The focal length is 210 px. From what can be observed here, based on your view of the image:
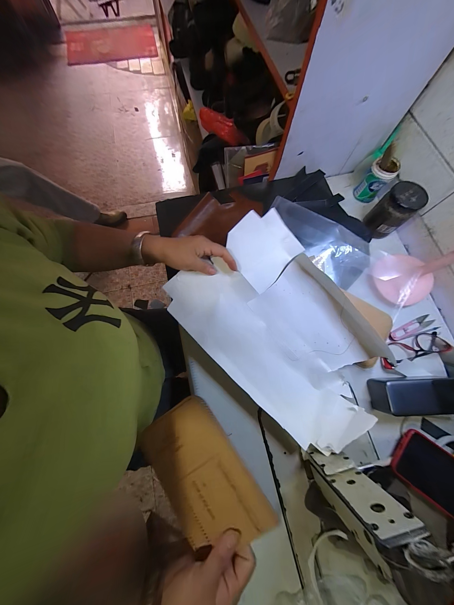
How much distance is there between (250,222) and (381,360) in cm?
35.6

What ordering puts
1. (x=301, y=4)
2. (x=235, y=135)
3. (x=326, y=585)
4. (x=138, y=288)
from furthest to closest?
(x=138, y=288) → (x=235, y=135) → (x=301, y=4) → (x=326, y=585)

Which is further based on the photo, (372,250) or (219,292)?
(372,250)

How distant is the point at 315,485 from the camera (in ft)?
1.063

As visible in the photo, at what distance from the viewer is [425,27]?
0.303m

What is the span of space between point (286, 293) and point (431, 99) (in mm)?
439

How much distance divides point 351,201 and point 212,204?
1.102 ft

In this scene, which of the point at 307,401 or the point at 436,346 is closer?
the point at 307,401

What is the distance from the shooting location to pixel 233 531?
0.241 metres

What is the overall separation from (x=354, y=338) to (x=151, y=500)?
3.829 ft

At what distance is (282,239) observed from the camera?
0.386 metres

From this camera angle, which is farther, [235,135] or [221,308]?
[235,135]

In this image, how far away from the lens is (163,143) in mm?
1892

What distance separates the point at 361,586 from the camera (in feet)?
0.991

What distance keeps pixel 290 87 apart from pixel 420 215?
36.2 centimetres

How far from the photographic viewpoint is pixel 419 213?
1.406 feet

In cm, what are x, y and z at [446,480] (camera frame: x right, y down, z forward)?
(51.9, 42.1, 48.5)

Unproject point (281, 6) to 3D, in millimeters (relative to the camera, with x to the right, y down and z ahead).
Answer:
(99, -537, 373)

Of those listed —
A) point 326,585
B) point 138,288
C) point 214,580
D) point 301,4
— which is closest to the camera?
point 214,580

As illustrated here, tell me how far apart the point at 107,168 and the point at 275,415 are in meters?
2.042

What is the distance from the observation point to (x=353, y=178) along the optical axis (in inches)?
20.20

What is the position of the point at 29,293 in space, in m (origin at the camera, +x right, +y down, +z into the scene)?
(-0.175, -0.008, 0.182)

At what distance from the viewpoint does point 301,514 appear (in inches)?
12.93
